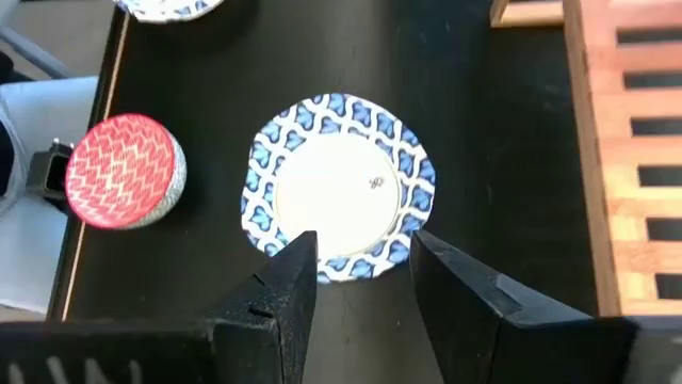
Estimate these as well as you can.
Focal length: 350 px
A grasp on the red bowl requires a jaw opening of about 12 cm.
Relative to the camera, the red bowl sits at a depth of 35 cm.
